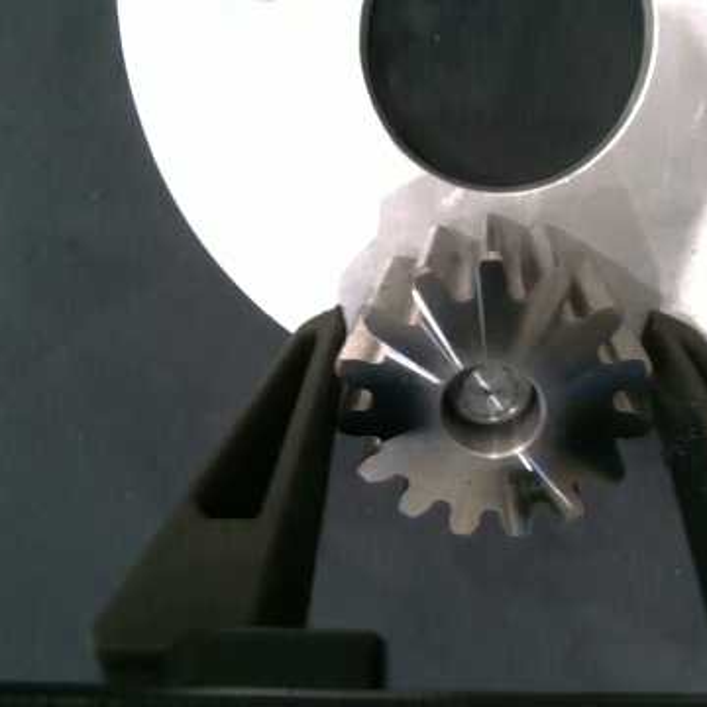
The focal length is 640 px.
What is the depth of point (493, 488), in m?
0.108
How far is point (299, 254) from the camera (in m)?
0.131
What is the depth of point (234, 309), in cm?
14.1
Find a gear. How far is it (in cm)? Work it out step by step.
Location: (493, 364)
Opposite edges: (384, 275), (589, 480)
Span in the image = √((589 - 384)² + (480 - 275)²) = 290 px
Physical span ≈ 4.9 cm
Distance = focal length × physical span / span in the image = 640 × 4.9 / 290 = 10.8 cm
